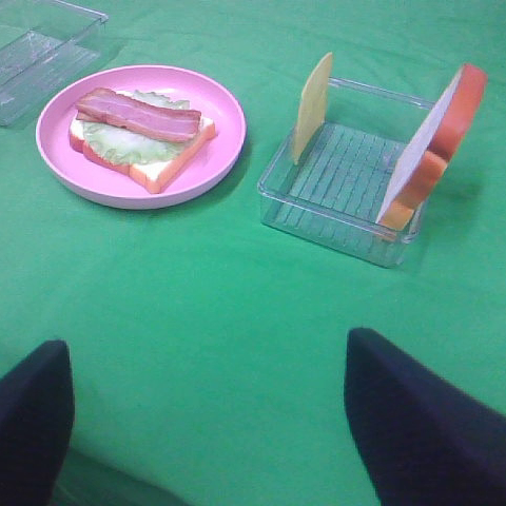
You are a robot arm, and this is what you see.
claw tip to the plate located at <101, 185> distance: 396 millimeters.
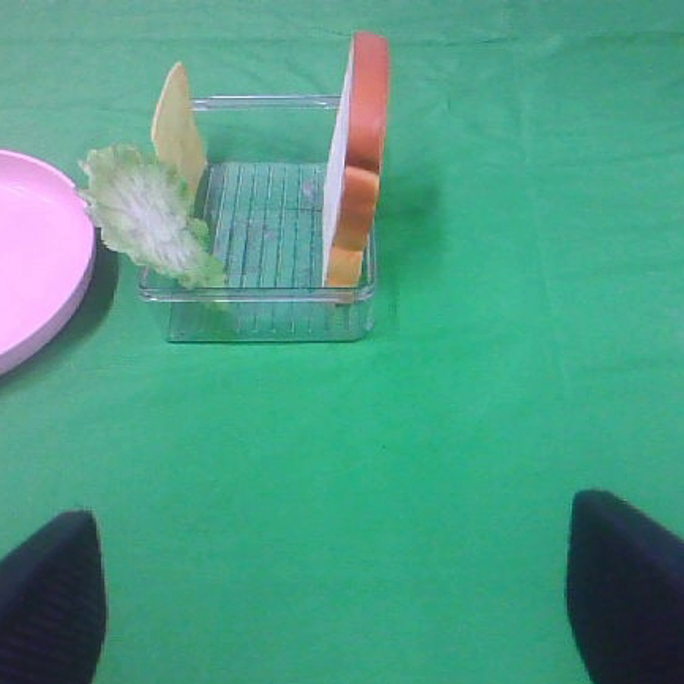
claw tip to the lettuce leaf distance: 362 millimeters.
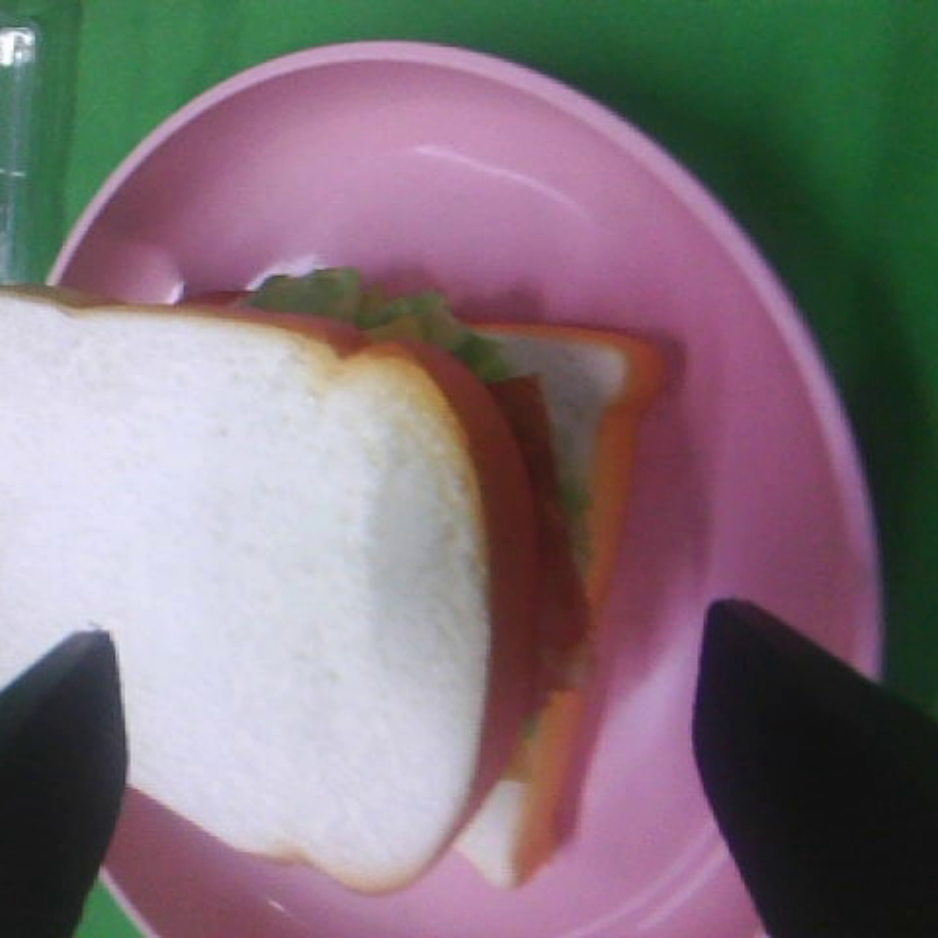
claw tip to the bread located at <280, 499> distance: 59 millimeters.
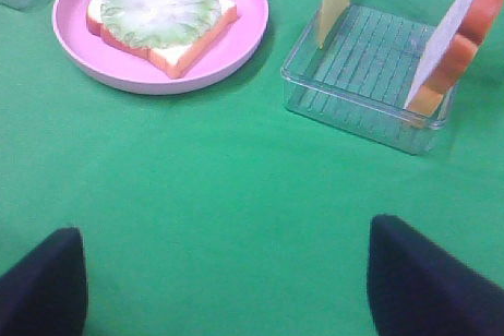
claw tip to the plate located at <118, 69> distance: 397 millimeters.
